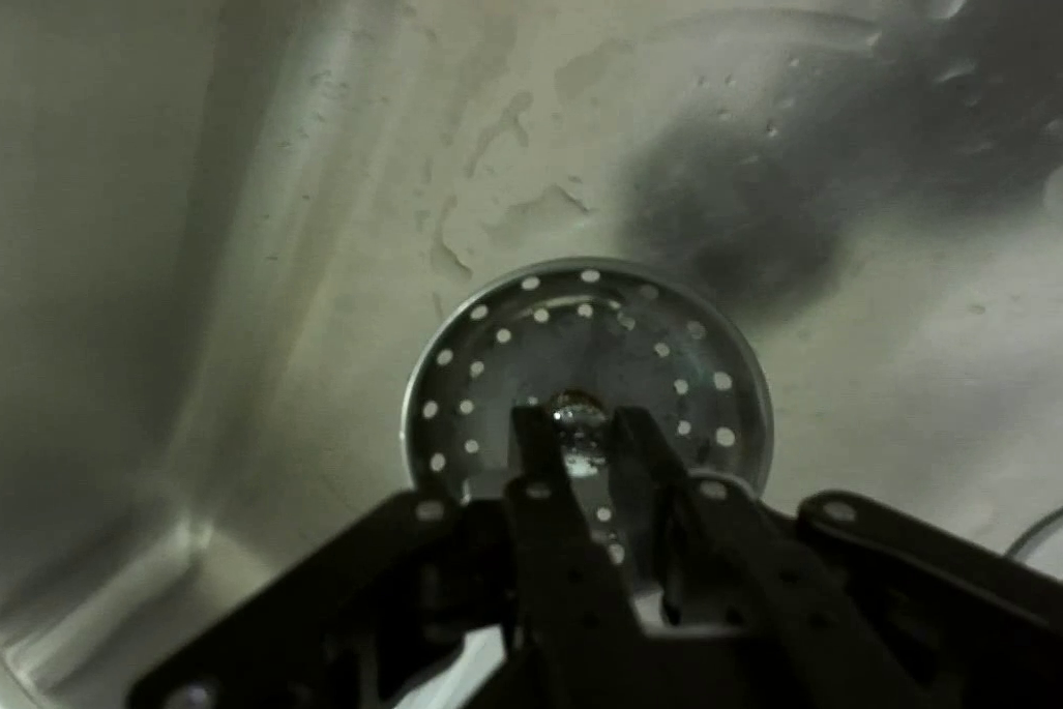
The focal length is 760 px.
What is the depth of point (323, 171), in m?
0.237
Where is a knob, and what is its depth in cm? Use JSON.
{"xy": [582, 427], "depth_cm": 16.8}
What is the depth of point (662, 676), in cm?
7.8
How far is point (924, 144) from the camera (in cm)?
15.3
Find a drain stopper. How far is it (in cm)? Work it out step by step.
Position in the image: (573, 358)
Edge pixels: (410, 383), (759, 369)
Size in pixels = √((759 - 410)² + (383 - 369)²) = 349 px
Physical size ≈ 7.9 cm
Depth = focal length × physical size / size in pixels = 760 × 7.9 / 349 = 17.2 cm
